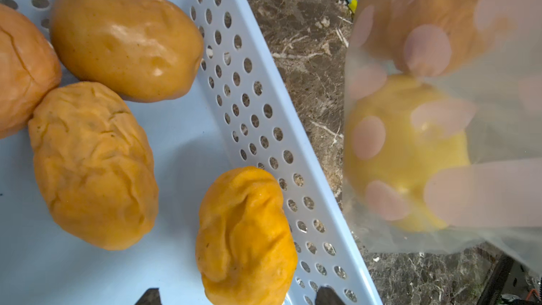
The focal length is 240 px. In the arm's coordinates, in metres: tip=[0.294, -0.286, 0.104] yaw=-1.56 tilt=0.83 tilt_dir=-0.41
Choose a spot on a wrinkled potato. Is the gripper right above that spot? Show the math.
Wrinkled potato: pixel (244, 244)
Where the gripper would land: (198, 277)
Offset right in the picture ≈ 0.018 m
Offset up in the picture ≈ 0.019 m
Picture right, in the arm's axes = (cos(yaw), sin(yaw)) = (cos(-1.56), sin(-1.56)) = (0.011, -1.000)
Picture up, in the arm's axes = (-sin(yaw), cos(yaw)) = (1.000, 0.011)
Move = offset right * picture right + offset up * picture up = 0.018 * (0.011, -1.000) + 0.019 * (1.000, 0.011) = (0.019, -0.018) m
New position = tip + move = (0.294, -0.286) + (0.019, -0.018) = (0.313, -0.304) m
Length of the move = sqrt(0.019^2 + (-0.018)^2) = 0.026 m
Lined up (within 0.02 m)? 0.026 >= 0.02, so no
